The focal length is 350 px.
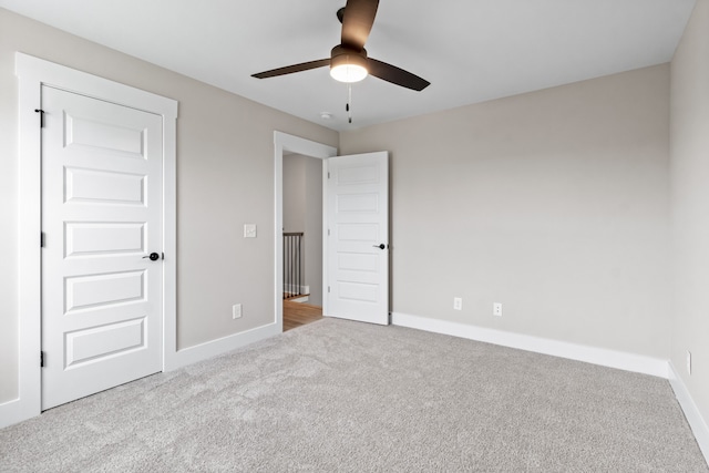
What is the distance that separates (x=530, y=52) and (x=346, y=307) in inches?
129

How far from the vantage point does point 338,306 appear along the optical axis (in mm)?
4559

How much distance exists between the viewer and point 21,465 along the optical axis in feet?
5.68

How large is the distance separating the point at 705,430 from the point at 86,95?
425 centimetres

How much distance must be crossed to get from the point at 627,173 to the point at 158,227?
3885 mm

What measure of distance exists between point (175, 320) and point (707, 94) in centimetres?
386

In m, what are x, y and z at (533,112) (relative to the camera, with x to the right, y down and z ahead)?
(1.72, -1.19, 3.37)

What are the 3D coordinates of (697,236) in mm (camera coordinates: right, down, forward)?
(2006, 0, 2055)

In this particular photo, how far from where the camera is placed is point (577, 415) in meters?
2.21

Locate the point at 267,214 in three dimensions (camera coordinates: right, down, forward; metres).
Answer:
(-0.93, -0.24, 3.75)

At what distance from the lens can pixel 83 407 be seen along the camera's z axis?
230cm

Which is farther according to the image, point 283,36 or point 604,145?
point 604,145

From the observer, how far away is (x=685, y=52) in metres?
2.33

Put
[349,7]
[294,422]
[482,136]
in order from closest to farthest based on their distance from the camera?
1. [349,7]
2. [294,422]
3. [482,136]

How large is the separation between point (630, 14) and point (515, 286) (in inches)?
89.9

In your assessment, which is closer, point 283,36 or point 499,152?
point 283,36

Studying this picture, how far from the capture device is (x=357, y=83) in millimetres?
3162

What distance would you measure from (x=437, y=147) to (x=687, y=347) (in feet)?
8.90

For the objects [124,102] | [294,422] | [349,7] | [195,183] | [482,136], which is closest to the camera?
[349,7]

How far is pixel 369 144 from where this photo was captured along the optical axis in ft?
14.8

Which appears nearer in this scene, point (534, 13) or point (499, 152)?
point (534, 13)

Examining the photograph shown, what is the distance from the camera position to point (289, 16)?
217 centimetres

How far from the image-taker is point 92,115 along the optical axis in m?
2.46
